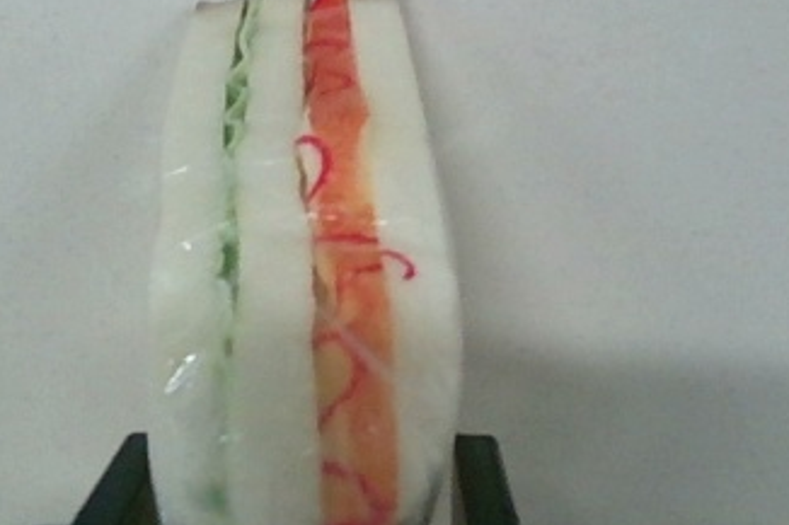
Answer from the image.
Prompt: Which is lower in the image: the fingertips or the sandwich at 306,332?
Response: the fingertips

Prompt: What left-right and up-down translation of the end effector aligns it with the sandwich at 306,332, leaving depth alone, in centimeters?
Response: left 0.0 cm; up 3.2 cm

